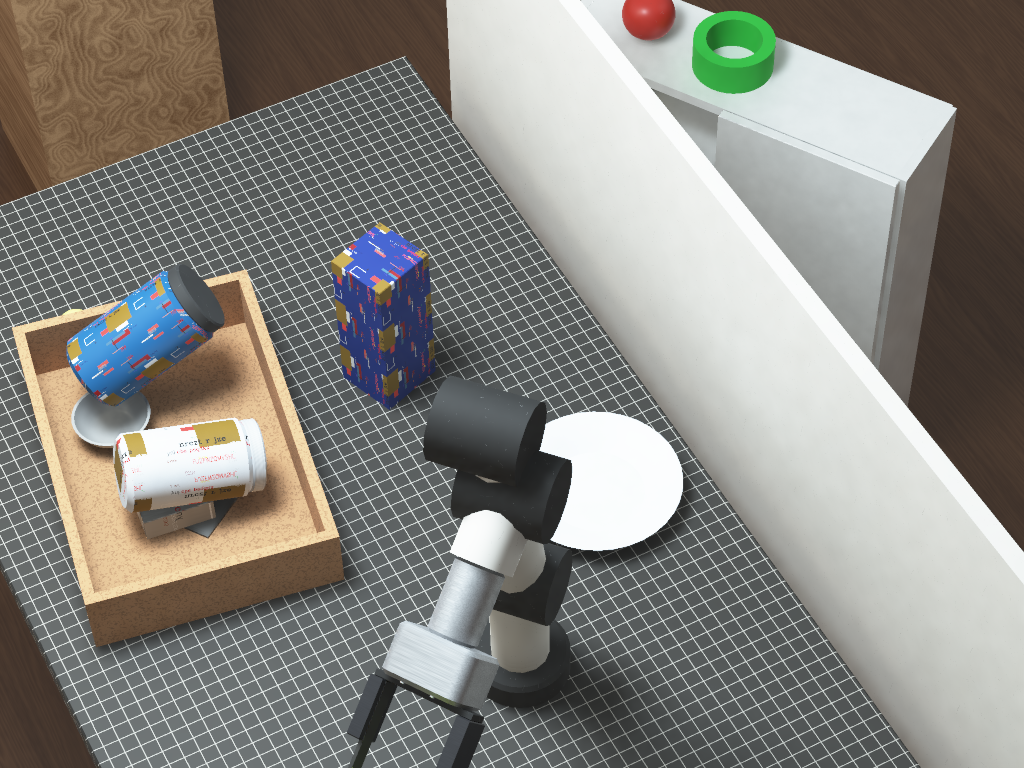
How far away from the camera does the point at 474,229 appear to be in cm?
292.7

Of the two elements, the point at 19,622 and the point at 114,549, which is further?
the point at 19,622

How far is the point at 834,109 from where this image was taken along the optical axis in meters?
3.393

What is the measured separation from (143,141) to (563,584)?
1.889m

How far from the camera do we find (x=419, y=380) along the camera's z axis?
277.7 cm

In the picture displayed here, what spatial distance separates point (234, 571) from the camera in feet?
8.367

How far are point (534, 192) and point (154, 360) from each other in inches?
23.63

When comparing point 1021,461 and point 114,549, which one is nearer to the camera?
point 114,549

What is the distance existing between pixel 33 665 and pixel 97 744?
1.187 m

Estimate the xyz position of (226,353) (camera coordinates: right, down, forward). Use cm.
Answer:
(-31.5, -3.4, 281.1)

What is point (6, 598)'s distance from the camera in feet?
12.227

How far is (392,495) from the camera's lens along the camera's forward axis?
8.817 feet

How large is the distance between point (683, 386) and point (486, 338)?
22.8 centimetres

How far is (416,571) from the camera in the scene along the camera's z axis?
2.625m

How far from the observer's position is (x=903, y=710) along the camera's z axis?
2.625 metres

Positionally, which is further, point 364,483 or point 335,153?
point 335,153

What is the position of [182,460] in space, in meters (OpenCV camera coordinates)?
(-0.335, 0.078, 2.592)
